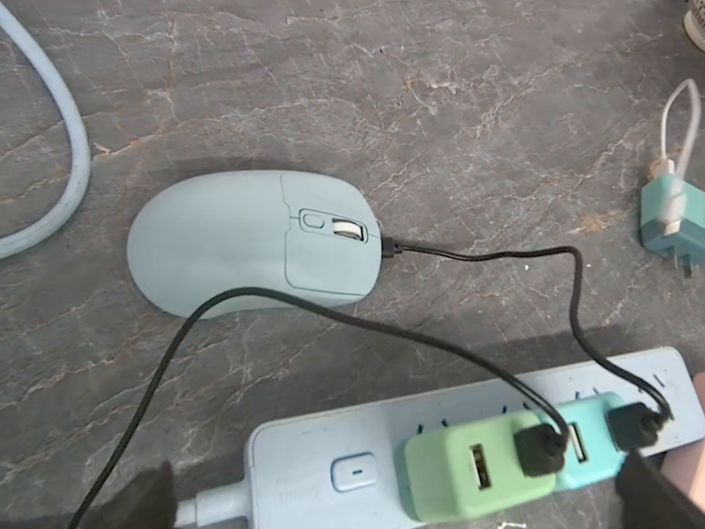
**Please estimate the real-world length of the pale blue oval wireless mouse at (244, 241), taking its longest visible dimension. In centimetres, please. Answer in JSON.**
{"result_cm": 11.0}

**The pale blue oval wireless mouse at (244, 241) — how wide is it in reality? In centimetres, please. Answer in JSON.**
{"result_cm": 4.7}

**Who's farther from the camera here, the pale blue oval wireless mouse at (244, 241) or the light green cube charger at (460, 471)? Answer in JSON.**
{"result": "pale blue oval wireless mouse"}

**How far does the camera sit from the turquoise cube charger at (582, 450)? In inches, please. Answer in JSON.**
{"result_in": 7.5}

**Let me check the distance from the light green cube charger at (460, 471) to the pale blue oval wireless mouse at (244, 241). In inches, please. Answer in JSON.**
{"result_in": 4.5}

